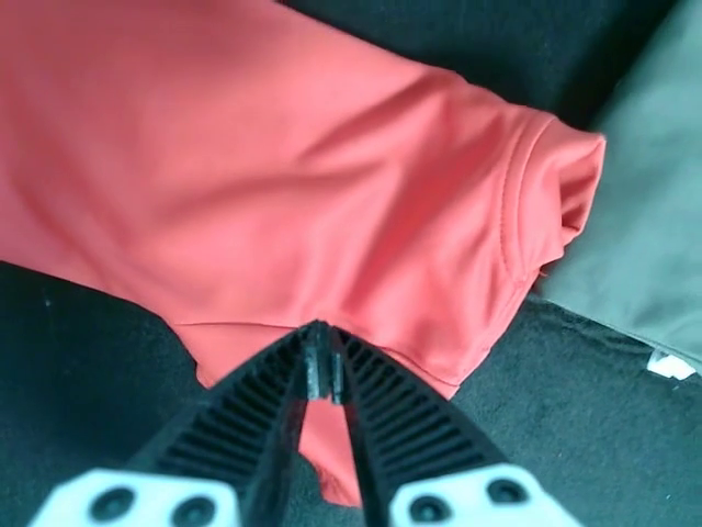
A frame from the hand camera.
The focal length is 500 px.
(1) Check whether the distance from the camera to point (174, 371) is below 24 inches.
A: Yes B: No
Solution: A
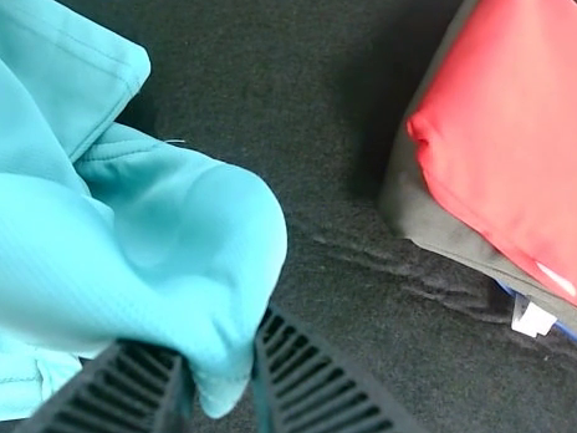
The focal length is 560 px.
(2) Check whether the distance from the camera to point (571, 286) is below 12 inches.
A: No B: Yes
Solution: B
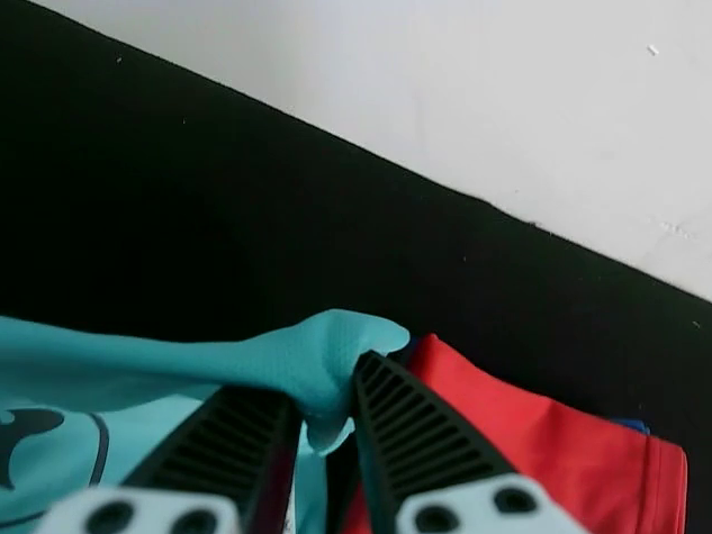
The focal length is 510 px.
(3) Check whether the distance from the camera to point (539, 386) is below 6 inches.
A: Yes B: No
Solution: B
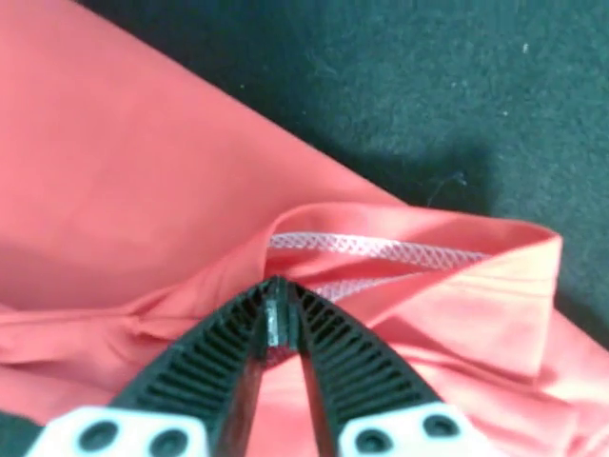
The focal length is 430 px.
(4) Check whether the distance from the camera to point (550, 242) is below 8 inches.
A: Yes B: No
Solution: A
